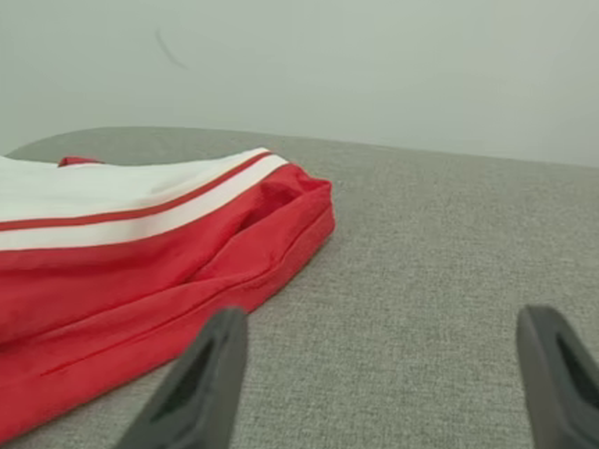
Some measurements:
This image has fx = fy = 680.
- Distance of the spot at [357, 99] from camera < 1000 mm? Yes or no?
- Yes.
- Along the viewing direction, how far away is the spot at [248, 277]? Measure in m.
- 0.281 m.
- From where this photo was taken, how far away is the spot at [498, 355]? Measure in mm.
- 253 mm.
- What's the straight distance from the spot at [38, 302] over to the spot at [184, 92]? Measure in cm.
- 44.3 cm.
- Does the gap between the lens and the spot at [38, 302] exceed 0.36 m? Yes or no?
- No.
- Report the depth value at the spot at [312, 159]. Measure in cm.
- 44.8 cm.
